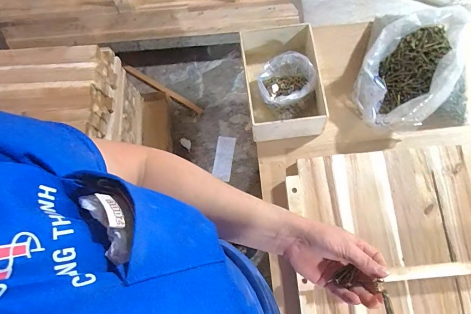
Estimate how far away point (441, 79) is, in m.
0.53
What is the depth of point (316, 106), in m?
0.57
